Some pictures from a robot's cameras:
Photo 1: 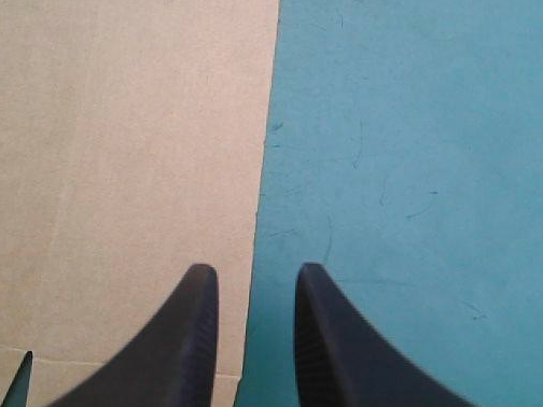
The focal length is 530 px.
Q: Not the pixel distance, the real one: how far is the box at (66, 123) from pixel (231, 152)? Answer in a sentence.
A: Going straight from the box at (66, 123) to pixel (231, 152) covers 3.5 inches.
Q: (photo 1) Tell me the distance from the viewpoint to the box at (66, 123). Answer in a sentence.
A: The picture puts the box at (66, 123) at a depth of 11.0 inches.
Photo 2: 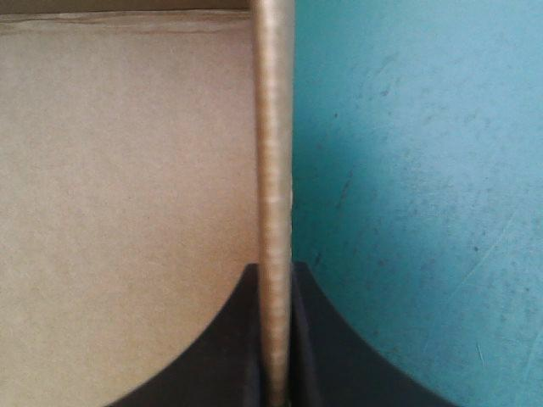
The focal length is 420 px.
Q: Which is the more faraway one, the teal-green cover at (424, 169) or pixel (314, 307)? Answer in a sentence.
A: Of the teal-green cover at (424, 169) and pixel (314, 307), the camera is farther from the teal-green cover at (424, 169).
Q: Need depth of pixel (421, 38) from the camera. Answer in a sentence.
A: In this image, the depth of pixel (421, 38) is roughly 10.3 inches.
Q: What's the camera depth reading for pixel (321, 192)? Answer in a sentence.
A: From where the picture was taken, pixel (321, 192) is about 10.7 inches away.
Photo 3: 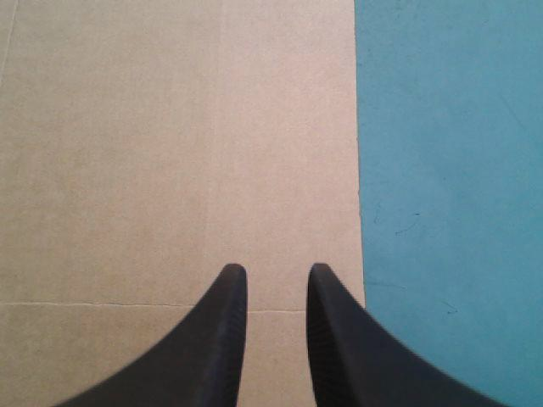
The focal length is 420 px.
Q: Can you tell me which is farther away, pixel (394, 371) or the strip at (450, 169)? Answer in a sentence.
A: Of pixel (394, 371) and the strip at (450, 169), the one with the larger depth is the strip at (450, 169).
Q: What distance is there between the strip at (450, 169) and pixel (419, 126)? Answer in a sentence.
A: The Euclidean distance from the strip at (450, 169) to pixel (419, 126) measures 1.4 inches.
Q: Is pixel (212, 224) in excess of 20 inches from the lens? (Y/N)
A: N
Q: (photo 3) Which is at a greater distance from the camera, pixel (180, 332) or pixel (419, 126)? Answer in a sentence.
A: Looking at pixel (180, 332) and pixel (419, 126), the one further back is pixel (419, 126).
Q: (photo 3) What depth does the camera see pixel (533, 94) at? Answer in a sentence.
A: Seen from the camera, pixel (533, 94) lies at a depth of 12.0 inches.
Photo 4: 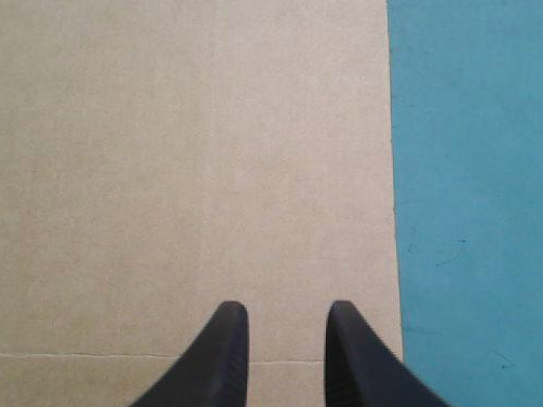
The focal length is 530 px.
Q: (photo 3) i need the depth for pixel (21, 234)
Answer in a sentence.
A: The estimated depth of pixel (21, 234) from the camera is 9.9 inches.
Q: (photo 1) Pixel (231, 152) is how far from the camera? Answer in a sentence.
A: Measured from the camera, pixel (231, 152) is 11.1 inches away.
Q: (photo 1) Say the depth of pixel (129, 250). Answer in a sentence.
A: The distance from the camera to pixel (129, 250) is 10.6 inches.
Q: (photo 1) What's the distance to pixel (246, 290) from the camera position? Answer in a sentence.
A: From the lens, pixel (246, 290) is about 10.7 inches away.
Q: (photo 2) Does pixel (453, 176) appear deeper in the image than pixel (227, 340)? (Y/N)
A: Y
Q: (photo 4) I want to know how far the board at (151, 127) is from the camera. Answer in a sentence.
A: The depth of the board at (151, 127) is 11.3 inches.
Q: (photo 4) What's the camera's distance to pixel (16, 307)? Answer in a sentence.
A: Pixel (16, 307) lies at roughly 10.4 inches from the camera.
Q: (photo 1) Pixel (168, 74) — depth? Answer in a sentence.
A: The picture puts pixel (168, 74) at a depth of 11.3 inches.
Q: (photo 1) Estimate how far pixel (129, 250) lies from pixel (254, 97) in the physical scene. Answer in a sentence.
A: distance from pixel (254, 97) to pixel (129, 250) is roughly 4.1 inches
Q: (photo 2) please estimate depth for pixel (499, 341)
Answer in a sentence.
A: The range from the camera to pixel (499, 341) is 9.0 inches.
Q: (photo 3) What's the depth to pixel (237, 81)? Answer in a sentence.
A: The depth of pixel (237, 81) is 11.2 inches.
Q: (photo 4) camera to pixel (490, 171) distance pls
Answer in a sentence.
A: The range from the camera to pixel (490, 171) is 11.4 inches.
